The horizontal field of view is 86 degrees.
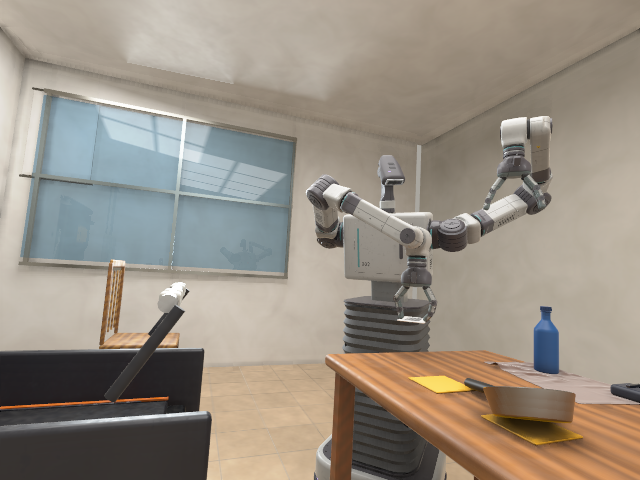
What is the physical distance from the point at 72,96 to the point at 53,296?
175.7 centimetres

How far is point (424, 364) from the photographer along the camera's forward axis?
0.96 m

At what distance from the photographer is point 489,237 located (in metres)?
3.26

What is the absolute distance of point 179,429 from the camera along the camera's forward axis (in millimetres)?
1073

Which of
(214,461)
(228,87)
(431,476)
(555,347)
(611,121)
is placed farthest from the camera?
(228,87)

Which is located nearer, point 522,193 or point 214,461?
point 522,193

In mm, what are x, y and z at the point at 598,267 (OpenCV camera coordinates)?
(1911, 189, 2353)

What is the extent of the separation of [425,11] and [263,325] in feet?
9.75

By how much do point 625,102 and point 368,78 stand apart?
1.83 meters

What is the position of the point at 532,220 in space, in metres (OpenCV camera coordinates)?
(1.767, -0.162, 2.851)

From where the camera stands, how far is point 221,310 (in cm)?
338.9

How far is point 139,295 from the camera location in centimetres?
315.4

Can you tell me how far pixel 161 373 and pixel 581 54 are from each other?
3579 millimetres

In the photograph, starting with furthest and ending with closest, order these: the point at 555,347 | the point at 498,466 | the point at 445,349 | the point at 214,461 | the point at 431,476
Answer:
1. the point at 445,349
2. the point at 214,461
3. the point at 431,476
4. the point at 555,347
5. the point at 498,466

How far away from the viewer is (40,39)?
8.950 feet

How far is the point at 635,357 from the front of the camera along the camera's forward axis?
2114 millimetres

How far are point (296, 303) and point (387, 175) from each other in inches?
100.02

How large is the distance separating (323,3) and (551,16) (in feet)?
4.79

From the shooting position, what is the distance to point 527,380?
0.85 metres

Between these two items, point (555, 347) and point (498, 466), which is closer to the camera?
point (498, 466)

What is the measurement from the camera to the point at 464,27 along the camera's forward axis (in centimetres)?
233.3

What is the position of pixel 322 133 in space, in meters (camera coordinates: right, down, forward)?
(0.028, -1.212, 3.904)

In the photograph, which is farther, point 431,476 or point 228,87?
point 228,87
